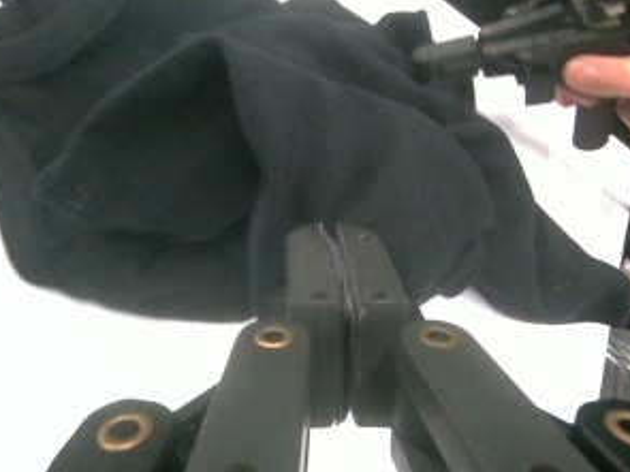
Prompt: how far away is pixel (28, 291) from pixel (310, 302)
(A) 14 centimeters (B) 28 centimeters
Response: A

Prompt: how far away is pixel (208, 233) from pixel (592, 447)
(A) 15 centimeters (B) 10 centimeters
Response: A

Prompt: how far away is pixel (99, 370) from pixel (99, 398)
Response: 1 centimeter

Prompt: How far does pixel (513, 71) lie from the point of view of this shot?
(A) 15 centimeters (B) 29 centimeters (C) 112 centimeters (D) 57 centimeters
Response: B

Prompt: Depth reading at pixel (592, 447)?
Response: 6 centimeters

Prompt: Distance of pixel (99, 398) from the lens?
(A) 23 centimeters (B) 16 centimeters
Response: B

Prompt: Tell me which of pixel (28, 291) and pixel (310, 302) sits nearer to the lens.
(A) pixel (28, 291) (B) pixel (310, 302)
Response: B

